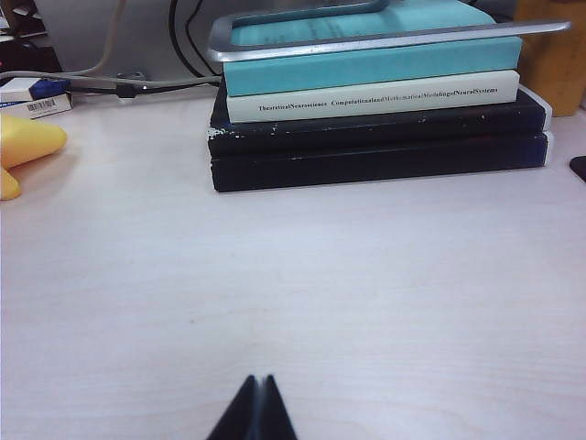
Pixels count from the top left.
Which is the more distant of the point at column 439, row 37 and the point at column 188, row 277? the point at column 439, row 37
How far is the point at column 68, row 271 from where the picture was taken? 30.1 centimetres
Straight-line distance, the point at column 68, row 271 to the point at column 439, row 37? 34.6 centimetres
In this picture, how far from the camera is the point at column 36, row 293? 28.5 centimetres
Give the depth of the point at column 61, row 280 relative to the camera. 29.4 centimetres
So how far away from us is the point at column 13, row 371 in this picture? 23.6 centimetres
